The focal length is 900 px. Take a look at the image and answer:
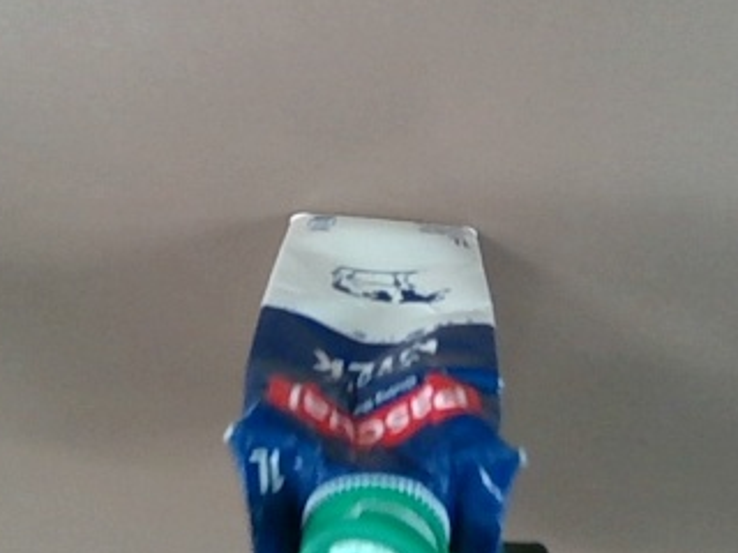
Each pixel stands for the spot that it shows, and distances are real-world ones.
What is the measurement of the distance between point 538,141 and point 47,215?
205 mm

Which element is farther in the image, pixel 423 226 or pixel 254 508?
pixel 423 226

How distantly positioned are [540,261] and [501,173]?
39 mm

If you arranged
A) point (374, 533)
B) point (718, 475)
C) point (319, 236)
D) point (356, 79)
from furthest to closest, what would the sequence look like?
point (718, 475)
point (356, 79)
point (319, 236)
point (374, 533)

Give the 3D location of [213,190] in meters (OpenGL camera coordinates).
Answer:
(-0.064, 0.036, -0.363)

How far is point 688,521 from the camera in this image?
1.287 ft

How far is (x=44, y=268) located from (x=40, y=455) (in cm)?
8.9

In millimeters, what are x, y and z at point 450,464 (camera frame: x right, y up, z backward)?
(16, -36, -177)

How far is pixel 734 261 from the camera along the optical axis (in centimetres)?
36.1

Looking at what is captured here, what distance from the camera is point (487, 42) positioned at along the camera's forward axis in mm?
343

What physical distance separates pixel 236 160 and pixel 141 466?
0.15 metres

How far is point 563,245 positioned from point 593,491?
0.359 ft

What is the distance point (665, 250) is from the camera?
36.1cm

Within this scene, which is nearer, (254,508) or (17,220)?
(254,508)

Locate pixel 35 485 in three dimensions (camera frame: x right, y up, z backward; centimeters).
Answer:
(-15.4, -9.6, -40.4)

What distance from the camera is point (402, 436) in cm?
18.8

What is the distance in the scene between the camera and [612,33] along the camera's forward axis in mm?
340

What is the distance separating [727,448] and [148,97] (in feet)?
0.91

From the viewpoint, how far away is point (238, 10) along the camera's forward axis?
34.3cm

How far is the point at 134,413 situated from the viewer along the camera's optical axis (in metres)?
0.39

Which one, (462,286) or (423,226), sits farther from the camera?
(423,226)

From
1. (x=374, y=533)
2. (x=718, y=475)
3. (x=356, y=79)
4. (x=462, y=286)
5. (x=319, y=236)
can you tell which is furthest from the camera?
(x=718, y=475)

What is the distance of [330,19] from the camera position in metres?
0.34
